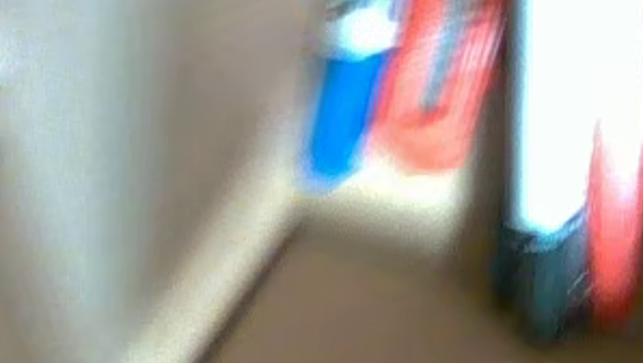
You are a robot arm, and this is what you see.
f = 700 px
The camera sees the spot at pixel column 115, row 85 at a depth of 215mm.
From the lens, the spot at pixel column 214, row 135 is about 214mm away.
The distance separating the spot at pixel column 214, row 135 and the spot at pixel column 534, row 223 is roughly 97mm.
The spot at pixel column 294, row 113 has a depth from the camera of 204mm.
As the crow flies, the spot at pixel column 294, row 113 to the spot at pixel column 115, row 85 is 54mm.
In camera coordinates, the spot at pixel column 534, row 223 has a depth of 175mm.
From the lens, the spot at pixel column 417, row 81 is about 179mm away.
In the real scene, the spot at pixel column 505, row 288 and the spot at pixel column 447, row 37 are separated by 72mm, point to point.
